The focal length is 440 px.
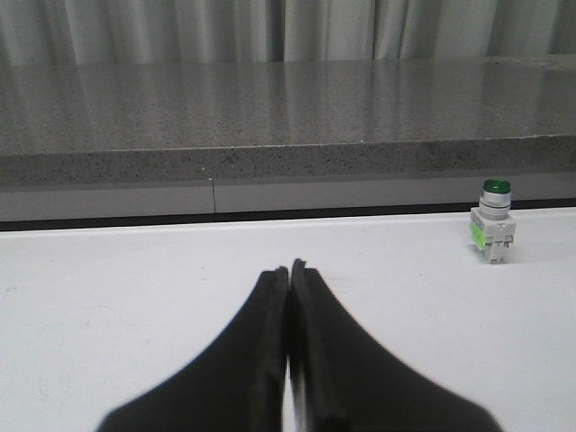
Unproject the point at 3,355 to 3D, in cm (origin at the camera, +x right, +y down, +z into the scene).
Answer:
(-22.2, 12.4, 34.5)

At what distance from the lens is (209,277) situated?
43.2 cm

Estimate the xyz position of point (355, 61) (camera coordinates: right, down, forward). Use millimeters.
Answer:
(157, -314, 1034)

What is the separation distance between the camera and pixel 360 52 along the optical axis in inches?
41.36

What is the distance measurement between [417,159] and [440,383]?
0.850ft

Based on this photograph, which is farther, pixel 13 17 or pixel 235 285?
pixel 13 17

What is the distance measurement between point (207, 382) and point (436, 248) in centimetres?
43.6

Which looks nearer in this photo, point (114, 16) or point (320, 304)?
point (320, 304)

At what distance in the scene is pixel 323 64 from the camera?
100.3cm

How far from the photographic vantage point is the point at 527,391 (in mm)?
306

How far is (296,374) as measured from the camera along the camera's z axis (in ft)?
0.321

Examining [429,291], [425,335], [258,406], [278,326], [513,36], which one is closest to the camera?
[258,406]

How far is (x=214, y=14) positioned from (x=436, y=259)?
80.2 cm

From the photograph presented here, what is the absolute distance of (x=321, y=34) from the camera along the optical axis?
1054 mm

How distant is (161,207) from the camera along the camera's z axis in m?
0.529

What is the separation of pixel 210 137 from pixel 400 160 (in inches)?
8.83

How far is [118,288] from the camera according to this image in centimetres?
42.0

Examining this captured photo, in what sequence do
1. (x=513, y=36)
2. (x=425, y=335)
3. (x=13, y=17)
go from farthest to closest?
(x=513, y=36)
(x=13, y=17)
(x=425, y=335)

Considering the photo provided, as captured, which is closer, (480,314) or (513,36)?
(480,314)

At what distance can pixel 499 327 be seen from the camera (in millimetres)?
363

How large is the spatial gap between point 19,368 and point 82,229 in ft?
0.706

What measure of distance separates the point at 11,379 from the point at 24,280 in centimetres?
13.4

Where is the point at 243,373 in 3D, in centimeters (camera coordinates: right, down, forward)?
(-0.7, 2.8, 7.0)
